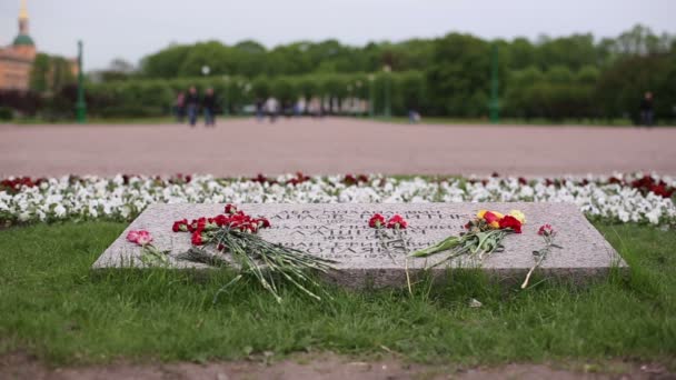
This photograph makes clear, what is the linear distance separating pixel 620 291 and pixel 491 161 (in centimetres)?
974

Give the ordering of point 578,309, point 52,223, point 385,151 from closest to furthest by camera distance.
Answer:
point 578,309
point 52,223
point 385,151

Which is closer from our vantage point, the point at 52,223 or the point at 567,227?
the point at 567,227

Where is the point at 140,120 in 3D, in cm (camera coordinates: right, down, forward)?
(-1373, -484, 5206)

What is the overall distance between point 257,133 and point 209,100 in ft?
22.5

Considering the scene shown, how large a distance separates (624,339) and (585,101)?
63.2m

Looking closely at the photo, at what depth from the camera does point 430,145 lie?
20922 millimetres

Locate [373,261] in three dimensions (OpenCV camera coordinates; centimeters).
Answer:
(22, 44, 460)

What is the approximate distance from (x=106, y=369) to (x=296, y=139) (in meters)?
21.0

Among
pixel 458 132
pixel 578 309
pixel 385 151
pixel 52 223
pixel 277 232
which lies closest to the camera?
pixel 578 309

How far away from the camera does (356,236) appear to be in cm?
511

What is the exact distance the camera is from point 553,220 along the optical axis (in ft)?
17.9

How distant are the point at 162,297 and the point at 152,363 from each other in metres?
0.88

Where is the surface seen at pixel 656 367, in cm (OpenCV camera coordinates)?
(149, 83, 351)

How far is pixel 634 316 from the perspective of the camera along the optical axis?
4109mm

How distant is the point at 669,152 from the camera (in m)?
16.8

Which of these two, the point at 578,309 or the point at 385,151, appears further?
the point at 385,151

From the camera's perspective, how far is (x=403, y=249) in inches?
190

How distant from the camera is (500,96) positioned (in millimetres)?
78312

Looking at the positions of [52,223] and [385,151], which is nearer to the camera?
[52,223]

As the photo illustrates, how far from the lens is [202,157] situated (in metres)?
15.1

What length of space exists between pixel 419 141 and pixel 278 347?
19943 millimetres

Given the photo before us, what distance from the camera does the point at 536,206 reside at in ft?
19.1
